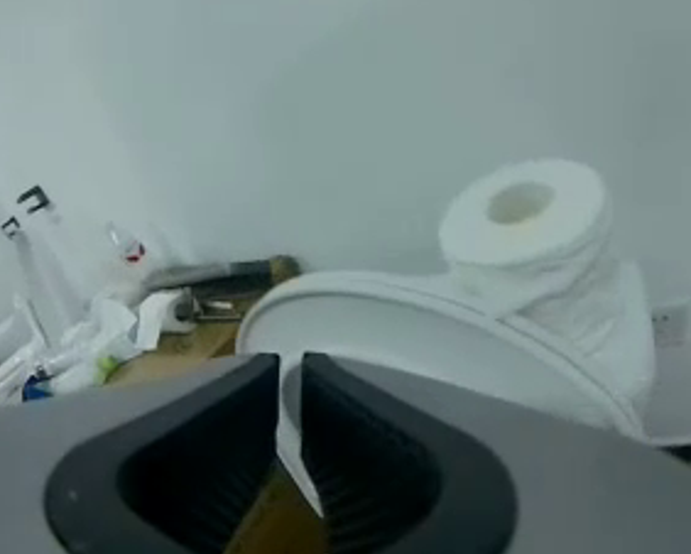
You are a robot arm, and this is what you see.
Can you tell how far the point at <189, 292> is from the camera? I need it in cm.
66.4cm or so.
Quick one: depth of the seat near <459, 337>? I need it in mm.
214mm or so.
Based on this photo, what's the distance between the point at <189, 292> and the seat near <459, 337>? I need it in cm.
About 57.0cm apart.
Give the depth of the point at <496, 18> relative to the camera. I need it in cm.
It's about 31.0cm away.
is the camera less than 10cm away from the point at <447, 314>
No.
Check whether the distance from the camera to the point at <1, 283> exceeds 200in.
No.
